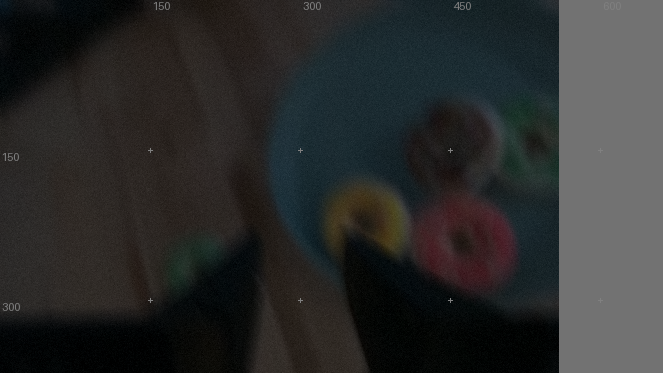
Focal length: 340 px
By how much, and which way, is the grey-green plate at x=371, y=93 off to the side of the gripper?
5.4 cm right.
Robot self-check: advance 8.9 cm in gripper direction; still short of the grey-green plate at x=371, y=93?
Yes.
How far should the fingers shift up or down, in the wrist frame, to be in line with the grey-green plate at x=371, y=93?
That's 3.6 cm up, gripper frame.
